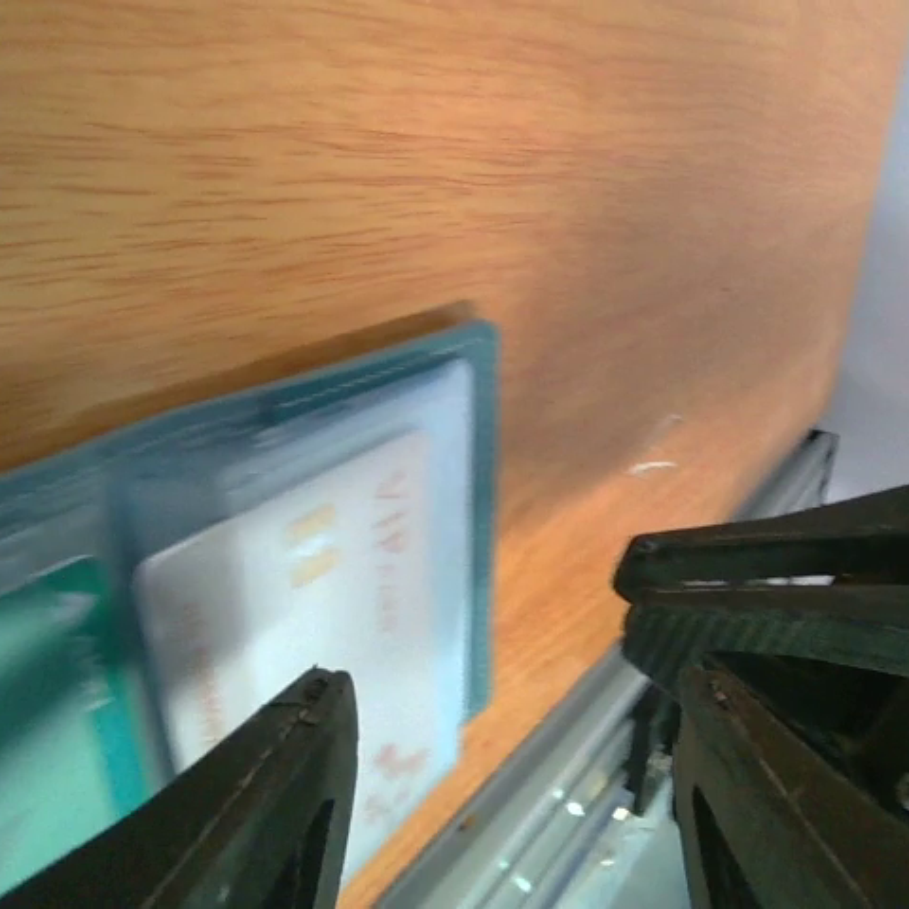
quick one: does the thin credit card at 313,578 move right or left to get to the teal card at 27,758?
Left.

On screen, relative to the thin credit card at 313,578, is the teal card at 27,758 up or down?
Down.

